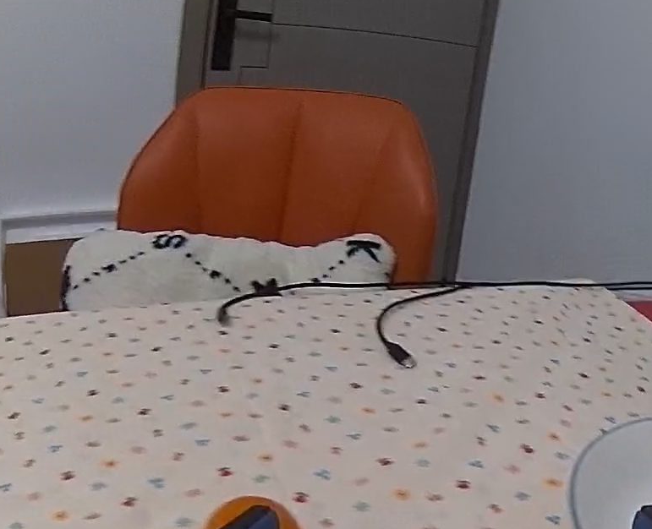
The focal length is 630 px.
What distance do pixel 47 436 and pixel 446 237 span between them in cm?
171.6

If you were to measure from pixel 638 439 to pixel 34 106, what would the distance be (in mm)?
1651

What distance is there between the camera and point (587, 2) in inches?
52.83

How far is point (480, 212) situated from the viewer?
184.1 cm

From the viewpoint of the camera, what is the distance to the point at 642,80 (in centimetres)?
117.5

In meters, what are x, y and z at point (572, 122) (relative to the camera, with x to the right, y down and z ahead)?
(0.574, -0.358, 1.414)

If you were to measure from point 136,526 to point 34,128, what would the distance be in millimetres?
1538

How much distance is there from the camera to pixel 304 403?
0.393 metres

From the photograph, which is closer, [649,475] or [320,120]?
[649,475]

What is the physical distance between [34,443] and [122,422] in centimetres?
5.8

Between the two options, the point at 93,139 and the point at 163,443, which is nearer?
the point at 163,443

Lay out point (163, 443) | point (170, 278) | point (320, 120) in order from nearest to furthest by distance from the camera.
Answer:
1. point (163, 443)
2. point (170, 278)
3. point (320, 120)

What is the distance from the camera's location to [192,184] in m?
0.950

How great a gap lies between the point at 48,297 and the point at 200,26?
80.4 centimetres

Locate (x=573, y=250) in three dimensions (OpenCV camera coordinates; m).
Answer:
(0.583, -0.043, 1.416)

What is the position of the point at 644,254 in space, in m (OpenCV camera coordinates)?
(0.647, -0.035, 1.177)

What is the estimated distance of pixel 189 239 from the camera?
87.8 centimetres

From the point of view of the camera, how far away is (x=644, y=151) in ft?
3.866

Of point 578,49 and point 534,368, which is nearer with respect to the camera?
point 534,368

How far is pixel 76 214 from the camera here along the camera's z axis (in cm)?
164.4

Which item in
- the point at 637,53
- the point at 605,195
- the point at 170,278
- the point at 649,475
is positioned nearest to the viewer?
the point at 649,475

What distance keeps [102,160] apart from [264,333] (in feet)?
4.329

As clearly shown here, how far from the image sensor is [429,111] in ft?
5.959
